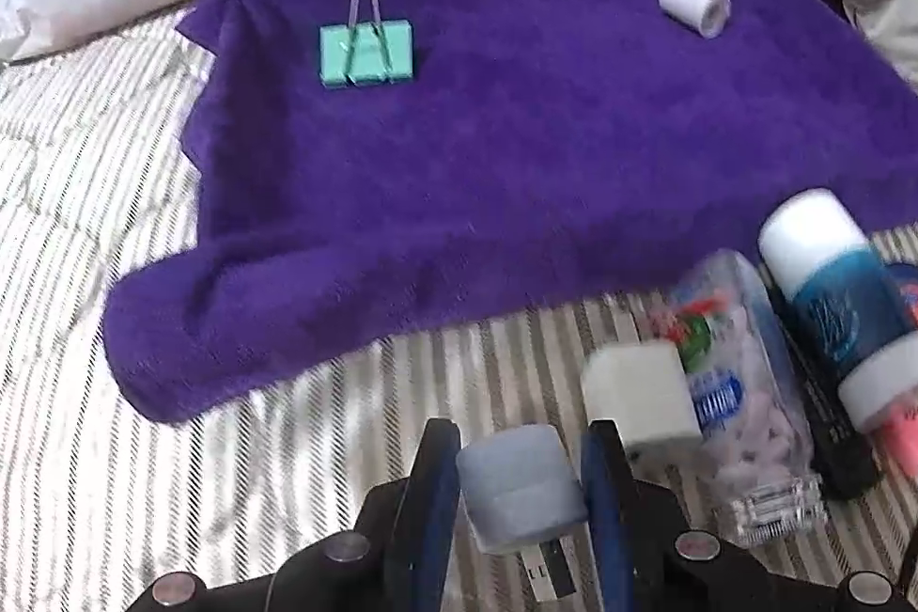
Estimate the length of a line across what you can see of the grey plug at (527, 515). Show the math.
True span: about 2.1 cm
Edge pixels: (473, 534), (583, 497)
Apparent span = sqrt((583 - 473)^2 + (534 - 497)^2) = 116 px
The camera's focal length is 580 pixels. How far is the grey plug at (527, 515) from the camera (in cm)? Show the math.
Depth = focal length * true span / apparent span = 580 * 2.1 / 116 = 10.5 cm
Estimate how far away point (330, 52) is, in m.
0.236
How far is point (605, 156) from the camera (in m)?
0.229
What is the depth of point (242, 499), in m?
0.145
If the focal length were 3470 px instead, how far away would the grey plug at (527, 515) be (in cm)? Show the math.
Depth = focal length * true span / apparent span = 3470 * 2.1 / 116 = 62.8 cm
